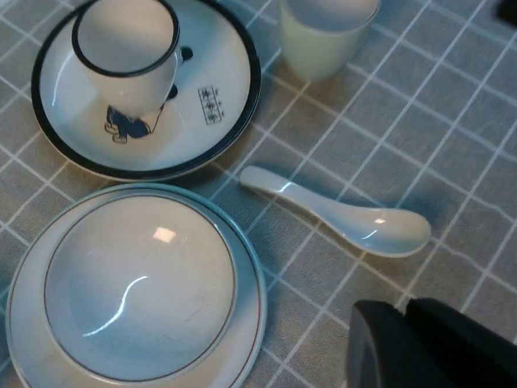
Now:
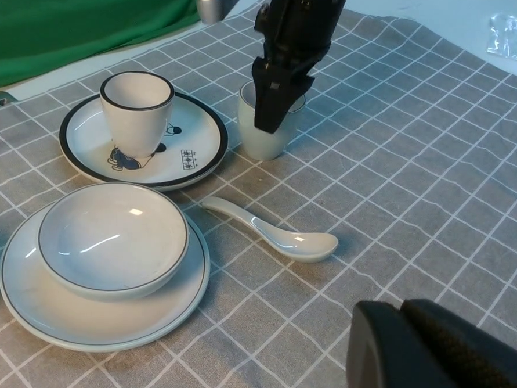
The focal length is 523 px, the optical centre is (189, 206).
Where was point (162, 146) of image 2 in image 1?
[173, 89]
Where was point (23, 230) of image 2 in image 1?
[24, 278]
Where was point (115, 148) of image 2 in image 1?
[109, 106]
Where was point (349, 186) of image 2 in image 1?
[430, 105]
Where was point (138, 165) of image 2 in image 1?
[146, 129]
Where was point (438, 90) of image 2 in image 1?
out of view
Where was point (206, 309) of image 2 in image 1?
[268, 343]
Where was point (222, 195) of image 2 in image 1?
[264, 158]
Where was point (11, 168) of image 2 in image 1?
out of view
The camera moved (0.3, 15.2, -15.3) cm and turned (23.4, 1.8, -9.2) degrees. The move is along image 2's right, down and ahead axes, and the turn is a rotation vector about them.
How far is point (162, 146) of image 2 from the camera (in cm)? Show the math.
Same point in image 1: (173, 89)
Lens distortion: small
Without the rotation = (173, 89) rotated by (-23.4, -1.8, 9.2) degrees = (158, 302)
Disparity in y = 302 - 146 = 156 px
Pixels from centre = 302 - 206 = 96 px
Depth = (focal length · move down - pixels from centre · move ahead) / disparity = (523 · 15.2 - 96 · (-15.3)) / 156 = (7949.6 - (-1468.8)) / 156 = 9418.4 / 156 = 60.4 cm
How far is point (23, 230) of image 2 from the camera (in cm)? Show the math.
Same point in image 1: (24, 278)
Lens distortion: small
Without the rotation = (24, 278) rotated by (-23.4, -1.8, 9.2) degrees = (-50, 489)
Disparity in y = 489 - 230 = 259 px
Pixels from centre = 489 - 206 = 283 px
Depth = (focal length · move down - pixels from centre · move ahead) / disparity = (523 · 15.2 - 283 · (-15.3)) / 259 = (7949.6 - (-4329.9)) / 259 = 12279.5 / 259 = 47.4 cm
